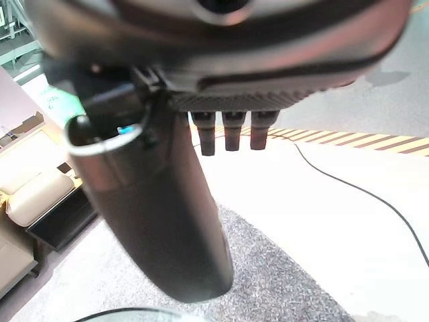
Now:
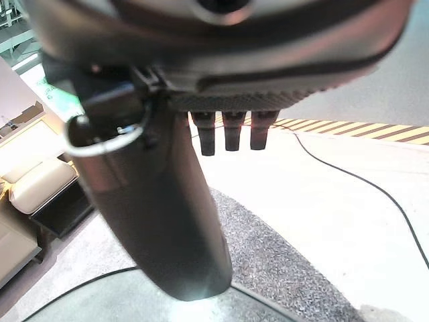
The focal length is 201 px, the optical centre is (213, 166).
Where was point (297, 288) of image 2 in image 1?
[303, 308]
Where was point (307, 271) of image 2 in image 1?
[313, 290]
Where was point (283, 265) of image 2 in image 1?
[287, 284]
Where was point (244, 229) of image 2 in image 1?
[246, 243]
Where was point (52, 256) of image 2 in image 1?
[48, 270]
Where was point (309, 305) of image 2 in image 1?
out of view
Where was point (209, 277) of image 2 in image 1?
on the gripper
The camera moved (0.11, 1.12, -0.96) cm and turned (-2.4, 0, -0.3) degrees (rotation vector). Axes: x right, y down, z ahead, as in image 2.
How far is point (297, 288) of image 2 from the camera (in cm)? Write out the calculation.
Same point in image 1: (303, 308)
Lens distortion: small
Without the rotation = (303, 308) rotated by (2.4, 0, 0.3) degrees = (300, 296)
Disparity in y = 296 - 288 = 8 px, too small to triangulate
Depth ≈ 36.2 cm
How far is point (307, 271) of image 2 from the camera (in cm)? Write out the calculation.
Same point in image 1: (313, 290)
Lens distortion: small
Without the rotation = (313, 290) rotated by (2.4, 0, 0.3) degrees = (310, 279)
Disparity in y = 279 - 271 = 8 px, too small to triangulate
Depth ≈ 37.4 cm
